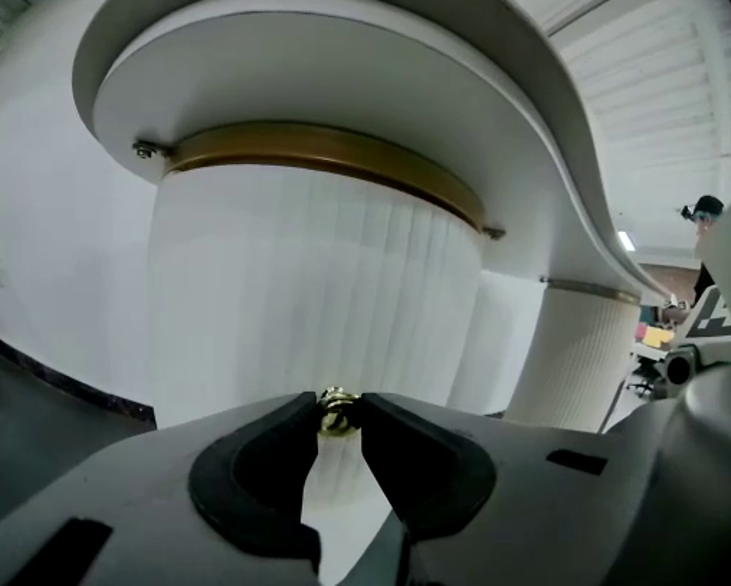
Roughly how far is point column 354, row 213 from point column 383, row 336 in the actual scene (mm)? 67 millimeters
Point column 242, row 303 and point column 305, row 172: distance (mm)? 73 millimeters
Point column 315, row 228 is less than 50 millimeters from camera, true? no
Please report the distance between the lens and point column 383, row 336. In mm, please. 119 millimeters
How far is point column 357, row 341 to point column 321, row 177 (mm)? 87 millimeters
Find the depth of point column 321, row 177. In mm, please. 98 millimeters
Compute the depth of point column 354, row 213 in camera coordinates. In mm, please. 105 millimeters
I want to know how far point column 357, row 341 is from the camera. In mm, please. 114 millimeters
